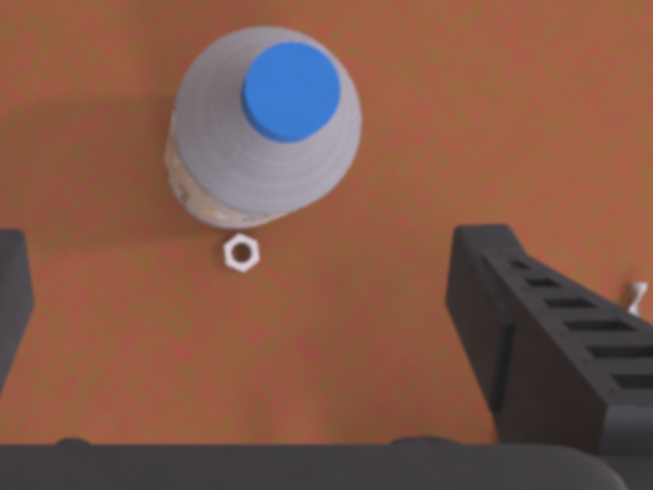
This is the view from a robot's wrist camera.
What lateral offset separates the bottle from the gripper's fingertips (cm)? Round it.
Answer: right by 1 cm
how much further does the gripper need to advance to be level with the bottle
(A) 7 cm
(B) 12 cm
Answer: B
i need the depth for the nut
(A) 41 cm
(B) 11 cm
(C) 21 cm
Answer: A
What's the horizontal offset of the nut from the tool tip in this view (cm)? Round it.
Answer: right by 1 cm
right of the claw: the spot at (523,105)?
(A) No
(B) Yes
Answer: B
